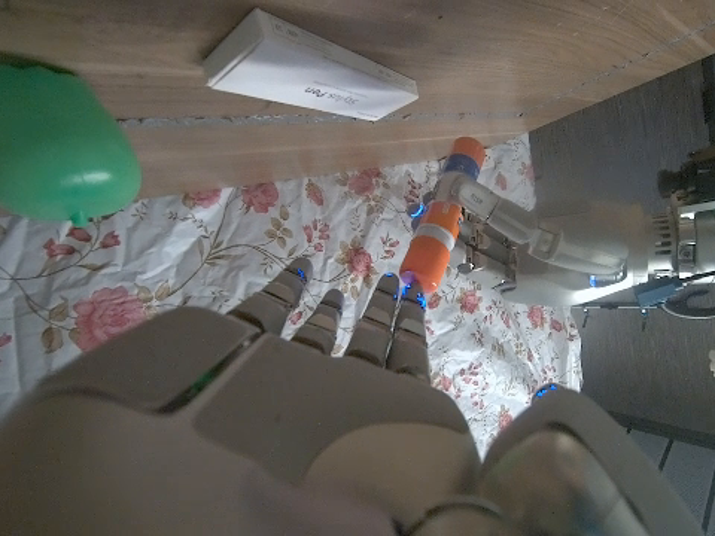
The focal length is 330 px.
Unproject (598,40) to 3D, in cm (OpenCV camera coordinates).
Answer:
(25.8, -22.5, 33.4)

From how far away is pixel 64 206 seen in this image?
0.678 feet

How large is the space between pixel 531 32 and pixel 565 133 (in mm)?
1712

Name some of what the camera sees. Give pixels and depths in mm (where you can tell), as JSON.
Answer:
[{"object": "green ball", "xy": [45, 134], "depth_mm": 188}, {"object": "long orange cap", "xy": [435, 249]}]

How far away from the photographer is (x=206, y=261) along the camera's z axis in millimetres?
554

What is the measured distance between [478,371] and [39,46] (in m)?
0.823

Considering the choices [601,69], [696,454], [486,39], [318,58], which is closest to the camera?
[318,58]

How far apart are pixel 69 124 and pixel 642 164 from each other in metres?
1.921

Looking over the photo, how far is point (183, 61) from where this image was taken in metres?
0.226

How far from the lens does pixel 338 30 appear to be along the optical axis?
0.226m

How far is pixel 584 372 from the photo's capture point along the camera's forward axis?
195.2 centimetres

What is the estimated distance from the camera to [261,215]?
59.3 cm

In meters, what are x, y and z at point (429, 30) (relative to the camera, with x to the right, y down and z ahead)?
(0.055, -0.163, 0.248)

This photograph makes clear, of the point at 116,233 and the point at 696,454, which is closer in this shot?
the point at 116,233

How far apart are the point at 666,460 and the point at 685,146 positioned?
1439 millimetres

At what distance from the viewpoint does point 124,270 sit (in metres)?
0.500

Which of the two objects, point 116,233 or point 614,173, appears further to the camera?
point 614,173

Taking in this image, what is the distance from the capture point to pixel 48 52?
0.195 meters
